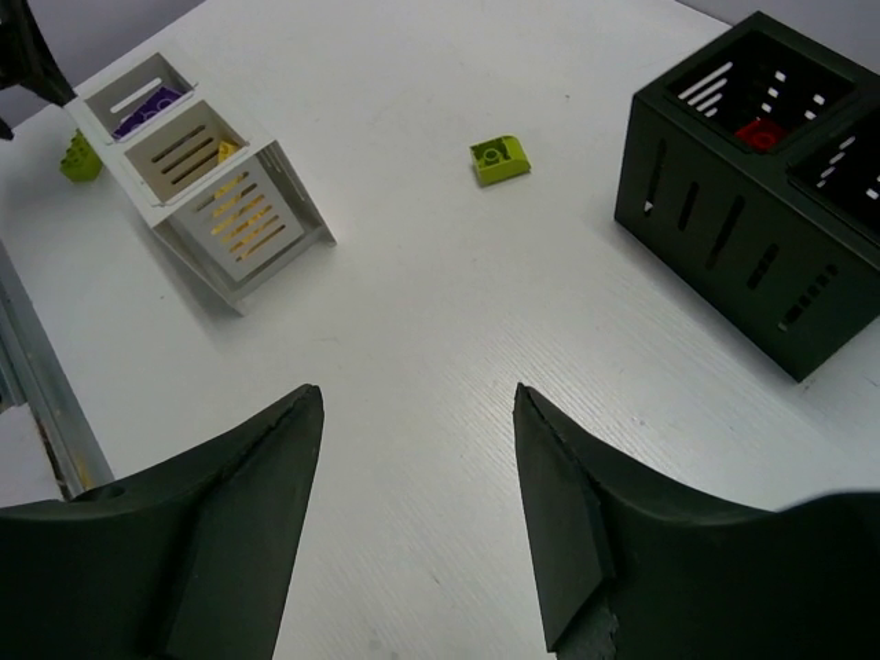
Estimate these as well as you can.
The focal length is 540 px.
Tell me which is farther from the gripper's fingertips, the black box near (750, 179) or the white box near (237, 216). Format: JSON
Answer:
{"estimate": "white box"}
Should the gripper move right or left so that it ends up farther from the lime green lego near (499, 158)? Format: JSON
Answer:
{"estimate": "left"}
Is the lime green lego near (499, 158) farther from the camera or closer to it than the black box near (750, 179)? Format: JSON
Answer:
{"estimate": "farther"}
